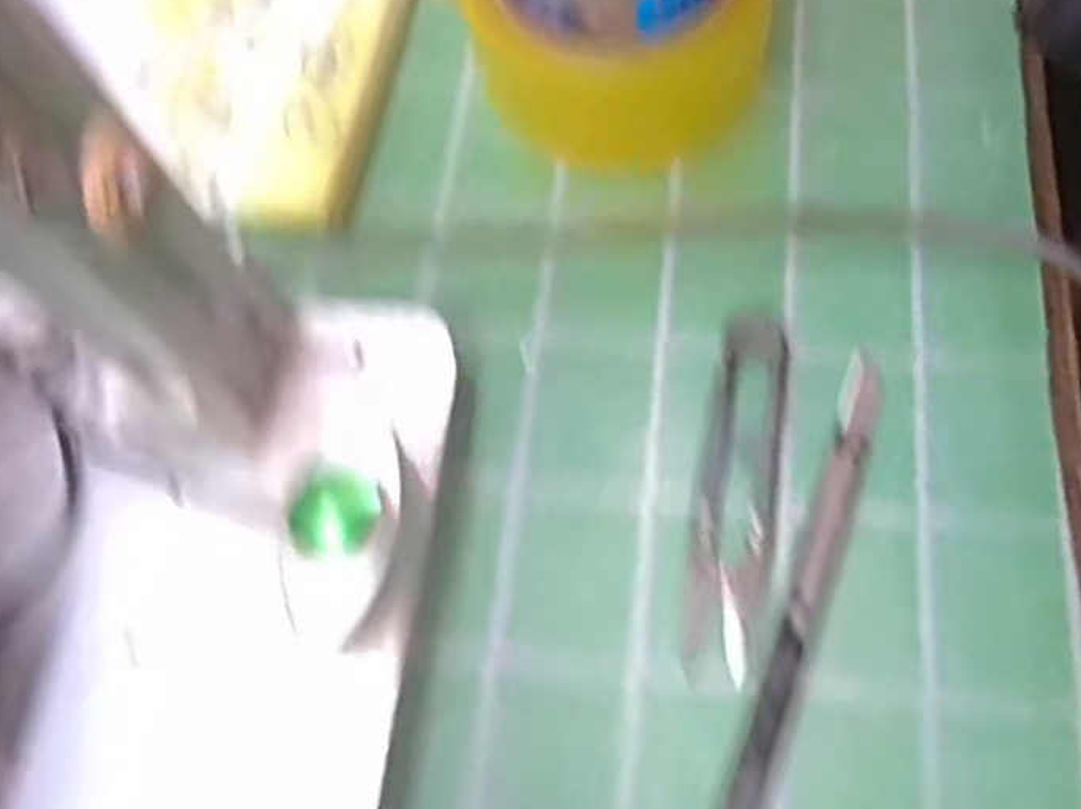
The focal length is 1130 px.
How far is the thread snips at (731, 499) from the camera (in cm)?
31.6
